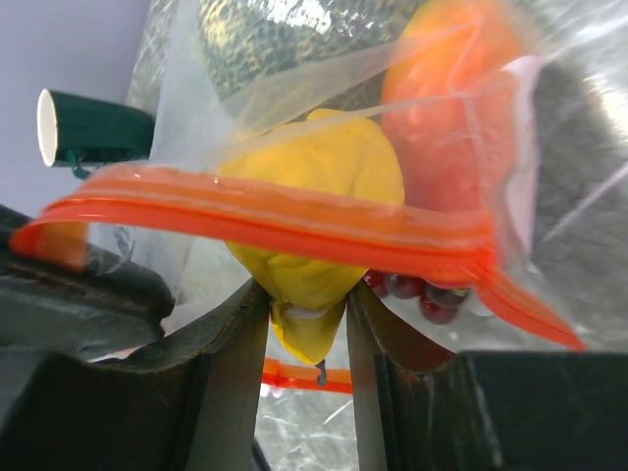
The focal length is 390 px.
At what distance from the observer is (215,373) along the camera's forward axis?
0.075 m

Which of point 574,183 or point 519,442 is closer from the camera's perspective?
point 519,442

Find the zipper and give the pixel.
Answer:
(275, 220)

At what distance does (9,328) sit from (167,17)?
0.474 metres

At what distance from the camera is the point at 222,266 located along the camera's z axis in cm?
40.5

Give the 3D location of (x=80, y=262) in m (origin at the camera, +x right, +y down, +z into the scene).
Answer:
(-0.052, 0.006, 0.082)

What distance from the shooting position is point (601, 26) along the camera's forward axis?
0.560 feet

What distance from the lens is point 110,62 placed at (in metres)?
0.530

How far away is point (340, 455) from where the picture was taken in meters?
0.305

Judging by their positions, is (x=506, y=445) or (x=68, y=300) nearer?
(x=506, y=445)

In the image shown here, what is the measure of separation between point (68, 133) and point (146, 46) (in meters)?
0.166

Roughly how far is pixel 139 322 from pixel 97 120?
429 mm

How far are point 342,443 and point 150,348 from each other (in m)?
0.272

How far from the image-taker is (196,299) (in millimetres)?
445

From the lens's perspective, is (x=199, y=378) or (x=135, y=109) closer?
(x=199, y=378)

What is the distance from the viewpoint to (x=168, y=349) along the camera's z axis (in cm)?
7.5

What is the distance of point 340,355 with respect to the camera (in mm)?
297

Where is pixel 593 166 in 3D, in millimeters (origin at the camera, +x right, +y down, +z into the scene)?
(126, -31, 177)
